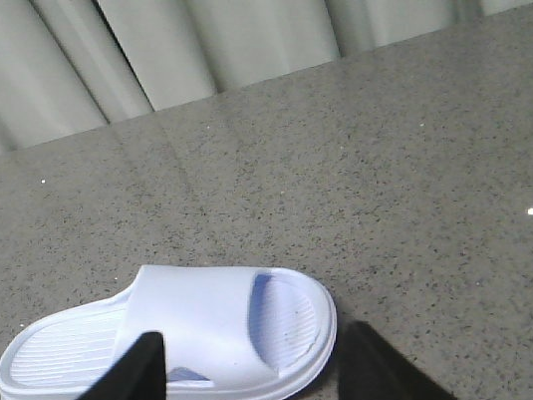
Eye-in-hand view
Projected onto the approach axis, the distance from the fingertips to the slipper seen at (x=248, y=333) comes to 0.14 m.
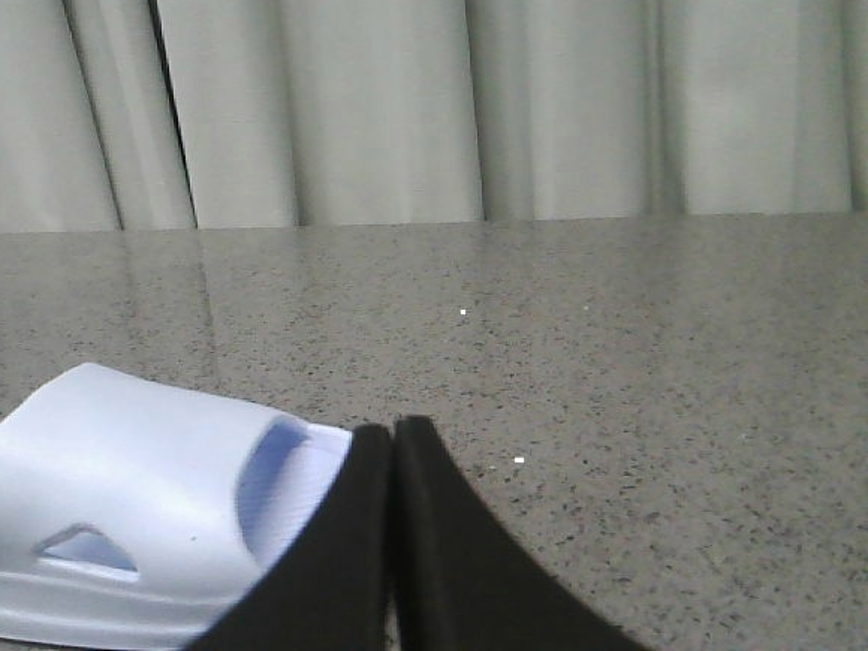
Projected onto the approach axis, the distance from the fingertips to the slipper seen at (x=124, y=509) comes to 0.08 m.
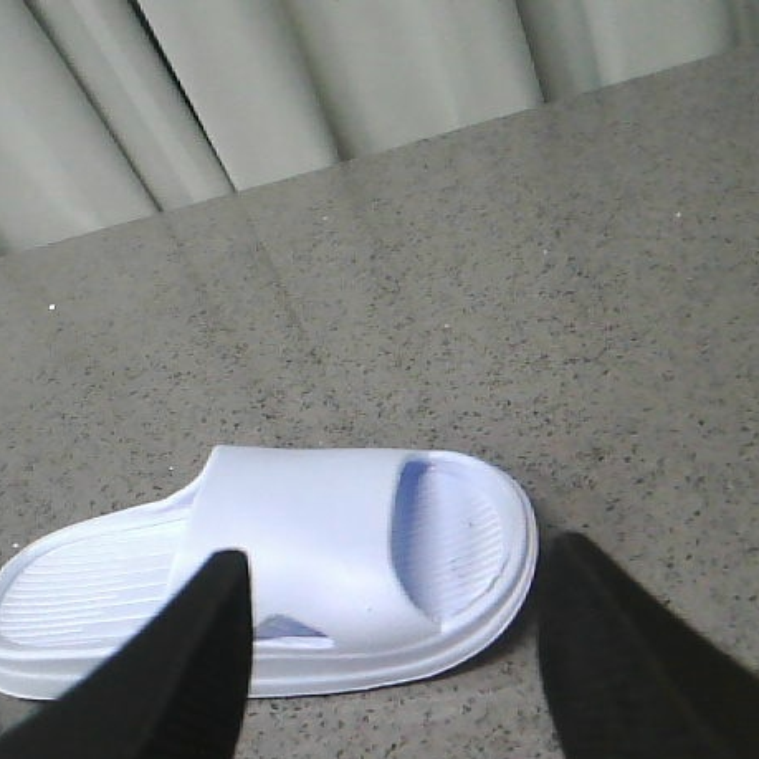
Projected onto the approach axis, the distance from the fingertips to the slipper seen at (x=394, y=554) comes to 0.14 m.
